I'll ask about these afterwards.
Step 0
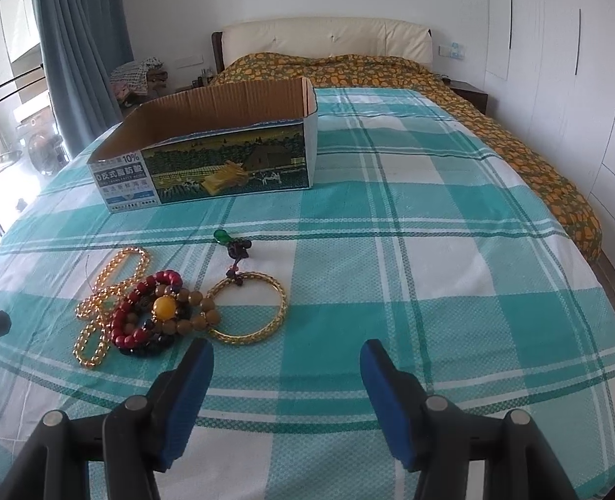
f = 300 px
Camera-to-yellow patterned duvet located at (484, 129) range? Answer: That's 122.2cm.
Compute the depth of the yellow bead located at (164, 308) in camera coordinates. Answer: The depth is 19.2cm.
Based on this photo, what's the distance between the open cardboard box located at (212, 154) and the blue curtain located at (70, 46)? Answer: Straight line: 184.3cm.
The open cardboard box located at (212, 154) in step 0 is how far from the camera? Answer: I'd estimate 30.1cm.
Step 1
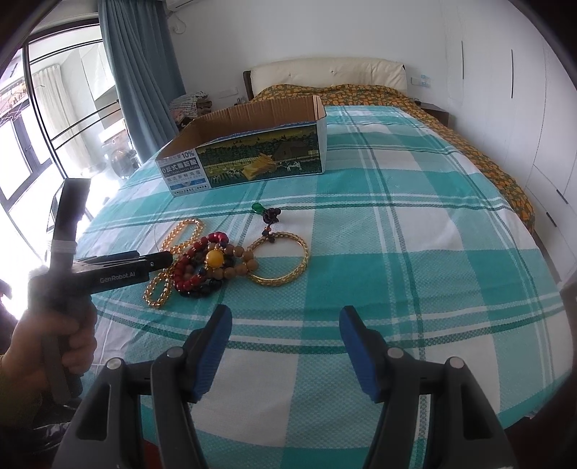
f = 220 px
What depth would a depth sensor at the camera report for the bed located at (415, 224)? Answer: Looks like 22.1cm.
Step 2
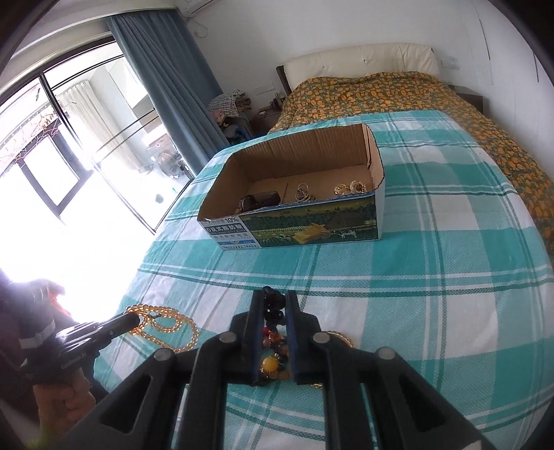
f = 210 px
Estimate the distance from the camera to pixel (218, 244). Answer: 37.3cm or so.
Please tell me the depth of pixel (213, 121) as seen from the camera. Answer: Estimated at 176.3cm.
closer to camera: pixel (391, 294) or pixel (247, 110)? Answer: Closer: pixel (391, 294)
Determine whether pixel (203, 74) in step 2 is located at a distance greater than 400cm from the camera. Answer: No
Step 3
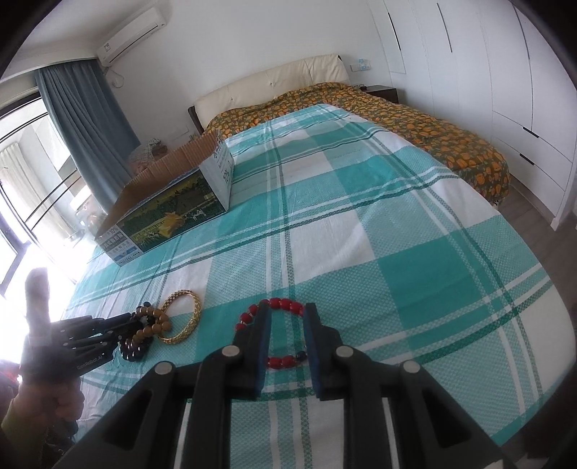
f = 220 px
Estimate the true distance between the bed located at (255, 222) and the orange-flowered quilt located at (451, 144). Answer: Looks like 99.1cm.
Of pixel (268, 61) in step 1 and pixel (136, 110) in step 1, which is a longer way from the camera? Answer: Farther: pixel (268, 61) in step 1
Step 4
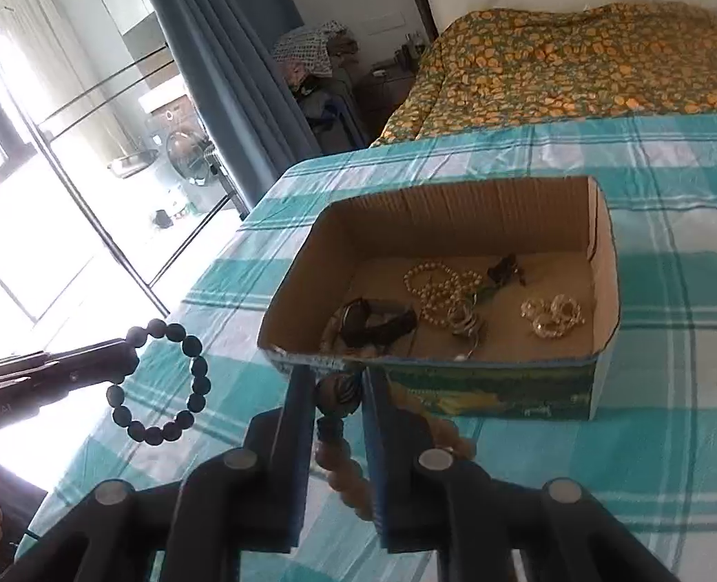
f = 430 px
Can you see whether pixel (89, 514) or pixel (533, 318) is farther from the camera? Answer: Pixel (533, 318) is the more distant one.
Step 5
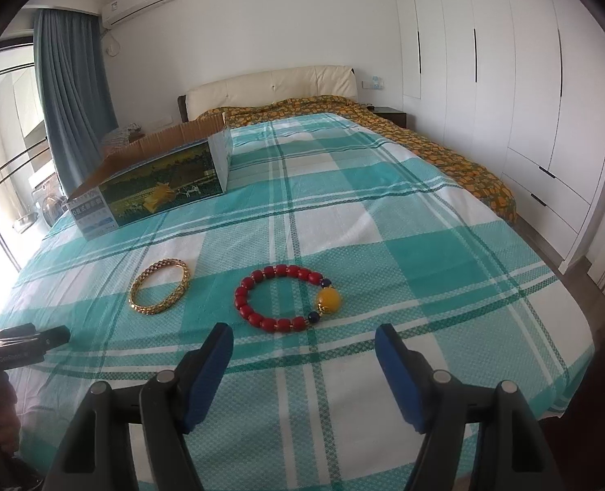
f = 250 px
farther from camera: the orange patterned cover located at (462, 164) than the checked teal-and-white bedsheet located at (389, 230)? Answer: Yes
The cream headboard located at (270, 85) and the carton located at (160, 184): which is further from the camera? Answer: The cream headboard, it's more distant.
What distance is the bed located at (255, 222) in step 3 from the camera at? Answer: Maybe 27.8cm.
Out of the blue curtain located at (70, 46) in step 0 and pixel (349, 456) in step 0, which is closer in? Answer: It looks like pixel (349, 456) in step 0 is nearer.
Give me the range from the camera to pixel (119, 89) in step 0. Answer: 171.0cm, roughly.
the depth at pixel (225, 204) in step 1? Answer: Depth: 31.0cm.
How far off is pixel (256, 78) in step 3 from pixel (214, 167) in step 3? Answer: Approximately 217.2cm.
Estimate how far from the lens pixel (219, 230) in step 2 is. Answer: That's 33.5cm.
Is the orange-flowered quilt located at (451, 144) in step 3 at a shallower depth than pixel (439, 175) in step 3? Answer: No
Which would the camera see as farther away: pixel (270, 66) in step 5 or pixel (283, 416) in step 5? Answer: It would be pixel (270, 66) in step 5.
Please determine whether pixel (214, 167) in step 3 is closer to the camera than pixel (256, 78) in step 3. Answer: Yes
